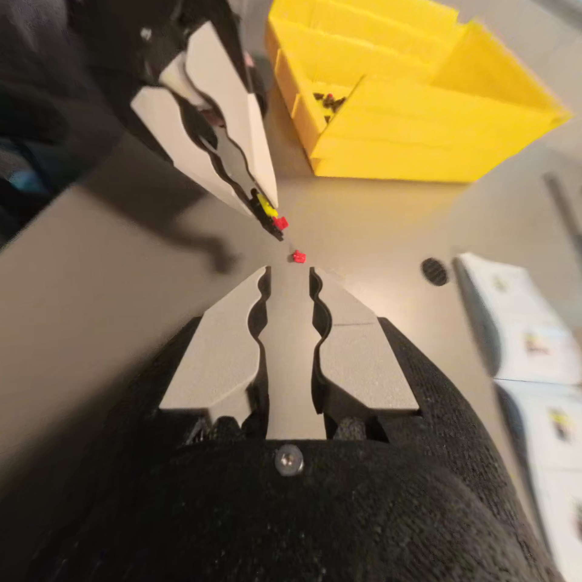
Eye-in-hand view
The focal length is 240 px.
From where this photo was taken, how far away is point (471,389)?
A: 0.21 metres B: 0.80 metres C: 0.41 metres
A
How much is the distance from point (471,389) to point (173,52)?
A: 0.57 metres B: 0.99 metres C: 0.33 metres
C
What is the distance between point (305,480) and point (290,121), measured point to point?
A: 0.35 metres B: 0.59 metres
A
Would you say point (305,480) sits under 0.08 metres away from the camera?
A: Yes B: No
A
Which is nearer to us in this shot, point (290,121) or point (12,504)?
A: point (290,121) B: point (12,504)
B
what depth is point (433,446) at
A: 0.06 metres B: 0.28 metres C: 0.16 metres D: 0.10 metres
A
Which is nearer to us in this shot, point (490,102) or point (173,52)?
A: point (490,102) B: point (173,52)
B
